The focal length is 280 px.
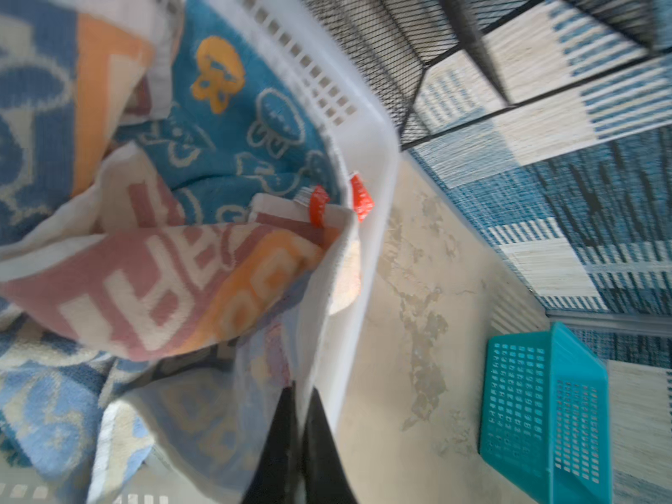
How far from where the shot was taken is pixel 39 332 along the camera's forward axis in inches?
4.37

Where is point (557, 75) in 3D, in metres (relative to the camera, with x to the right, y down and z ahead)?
(0.247, -0.187, 0.347)

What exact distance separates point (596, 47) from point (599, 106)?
0.075 metres

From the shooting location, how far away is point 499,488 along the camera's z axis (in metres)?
0.559

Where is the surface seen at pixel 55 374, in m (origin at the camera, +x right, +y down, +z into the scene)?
(-0.152, 0.062, 0.136)

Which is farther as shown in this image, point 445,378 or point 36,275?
point 445,378

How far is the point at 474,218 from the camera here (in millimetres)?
607

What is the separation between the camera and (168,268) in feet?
0.387

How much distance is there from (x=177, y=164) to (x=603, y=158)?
0.530 m

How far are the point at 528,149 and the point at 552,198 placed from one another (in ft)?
0.398

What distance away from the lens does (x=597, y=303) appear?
2.500ft

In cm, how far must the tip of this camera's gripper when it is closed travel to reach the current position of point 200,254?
7.9

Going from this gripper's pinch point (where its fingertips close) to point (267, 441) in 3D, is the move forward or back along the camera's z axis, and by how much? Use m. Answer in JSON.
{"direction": "back", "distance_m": 0.027}

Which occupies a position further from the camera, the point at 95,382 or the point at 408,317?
the point at 408,317

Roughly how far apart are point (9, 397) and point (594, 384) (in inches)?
36.36

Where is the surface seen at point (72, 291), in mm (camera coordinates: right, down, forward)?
(-100, 14, 95)

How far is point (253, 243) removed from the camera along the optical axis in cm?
14.3

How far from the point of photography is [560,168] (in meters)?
0.456

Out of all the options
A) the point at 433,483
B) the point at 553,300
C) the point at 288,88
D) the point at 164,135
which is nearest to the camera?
the point at 164,135

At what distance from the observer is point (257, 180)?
0.673 ft

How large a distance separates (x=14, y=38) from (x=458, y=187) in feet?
1.862

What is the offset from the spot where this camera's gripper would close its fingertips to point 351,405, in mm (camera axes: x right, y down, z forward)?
(28, 117, 242)

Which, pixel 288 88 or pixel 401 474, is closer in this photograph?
pixel 288 88

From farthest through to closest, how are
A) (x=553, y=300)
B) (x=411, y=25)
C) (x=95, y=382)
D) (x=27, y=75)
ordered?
(x=553, y=300), (x=411, y=25), (x=95, y=382), (x=27, y=75)

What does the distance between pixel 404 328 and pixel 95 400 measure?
350 mm

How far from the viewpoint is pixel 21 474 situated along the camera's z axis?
15.3 centimetres

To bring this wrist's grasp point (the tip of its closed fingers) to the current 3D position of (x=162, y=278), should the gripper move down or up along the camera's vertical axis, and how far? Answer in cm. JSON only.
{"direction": "up", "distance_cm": 3.7}
